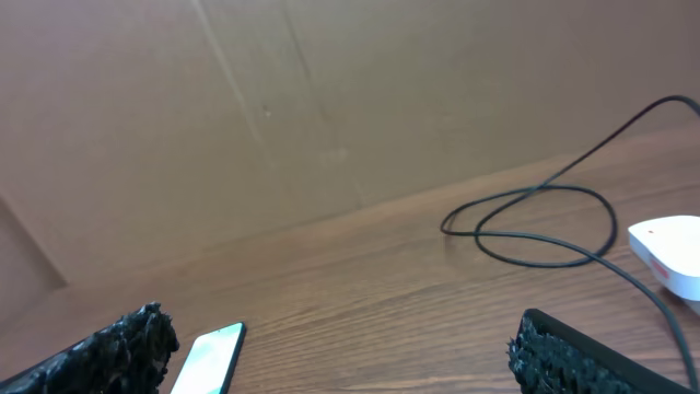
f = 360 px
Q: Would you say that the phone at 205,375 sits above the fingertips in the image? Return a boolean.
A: False.
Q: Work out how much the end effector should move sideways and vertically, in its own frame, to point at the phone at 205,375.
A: The alignment correction needed for the phone at 205,375 in the gripper's own frame is 165 mm to the left and 287 mm down.
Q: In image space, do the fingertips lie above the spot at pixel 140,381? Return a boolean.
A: True.
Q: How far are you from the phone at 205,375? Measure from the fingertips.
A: The gap between the jaw tips and the phone at 205,375 is about 393 mm.
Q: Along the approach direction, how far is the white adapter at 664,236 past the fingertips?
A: In the gripper's forward direction, the gap from the tips to the white adapter at 664,236 measures 202 mm.
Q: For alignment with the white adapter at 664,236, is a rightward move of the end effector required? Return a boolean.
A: true
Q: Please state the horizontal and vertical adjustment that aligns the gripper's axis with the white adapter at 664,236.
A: The alignment correction needed for the white adapter at 664,236 in the tool frame is 284 mm to the right and 93 mm down.
